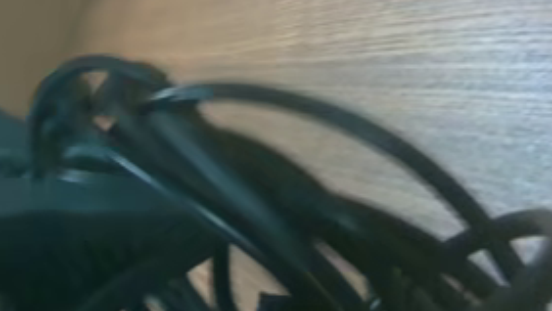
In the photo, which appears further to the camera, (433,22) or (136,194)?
(433,22)

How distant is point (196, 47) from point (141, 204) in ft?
1.261

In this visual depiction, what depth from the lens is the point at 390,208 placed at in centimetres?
28.3

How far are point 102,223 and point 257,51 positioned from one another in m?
0.294

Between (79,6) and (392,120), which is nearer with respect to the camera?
(392,120)

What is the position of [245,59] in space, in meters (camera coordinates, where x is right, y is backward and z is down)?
(-0.021, -0.426, -0.064)

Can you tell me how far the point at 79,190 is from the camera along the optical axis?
0.136 m

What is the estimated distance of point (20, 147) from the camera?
0.146m

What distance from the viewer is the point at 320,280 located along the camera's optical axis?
9.8 cm

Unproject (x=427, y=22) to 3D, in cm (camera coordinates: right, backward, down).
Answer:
(6.4, -28.7, -5.8)

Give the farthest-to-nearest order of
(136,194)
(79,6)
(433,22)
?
(79,6) > (433,22) > (136,194)

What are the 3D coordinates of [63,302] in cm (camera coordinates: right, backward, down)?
(-4.9, -14.4, 3.4)

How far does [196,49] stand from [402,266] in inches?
16.44

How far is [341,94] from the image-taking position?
32.9 cm

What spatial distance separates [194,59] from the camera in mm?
499

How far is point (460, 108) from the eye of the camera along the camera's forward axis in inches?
10.36

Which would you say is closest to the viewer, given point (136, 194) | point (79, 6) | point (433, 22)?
point (136, 194)

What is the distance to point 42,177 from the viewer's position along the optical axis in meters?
0.138

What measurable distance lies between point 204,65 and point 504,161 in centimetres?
28.2

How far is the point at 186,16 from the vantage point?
0.539 m

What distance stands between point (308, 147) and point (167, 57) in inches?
9.94

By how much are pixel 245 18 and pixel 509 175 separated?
0.245 m
